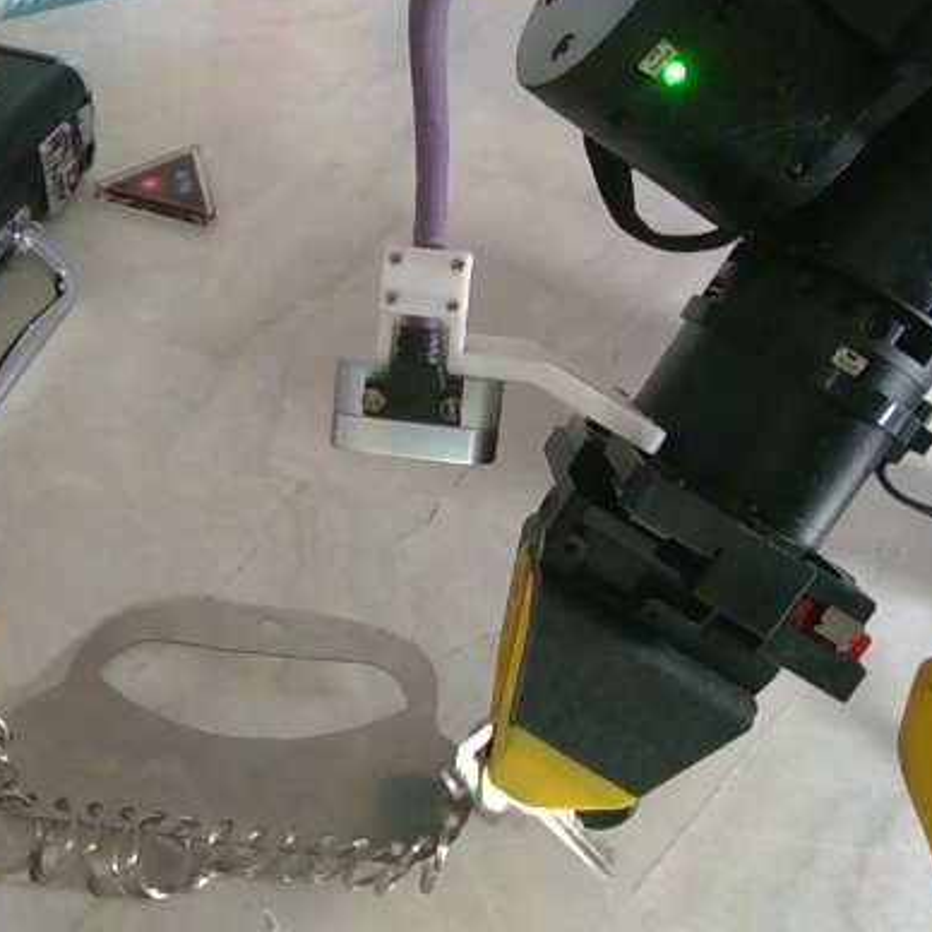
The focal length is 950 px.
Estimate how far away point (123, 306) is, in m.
0.445
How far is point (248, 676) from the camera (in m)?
0.324
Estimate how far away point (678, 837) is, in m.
0.305
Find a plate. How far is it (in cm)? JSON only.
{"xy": [239, 705], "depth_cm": 31.6}
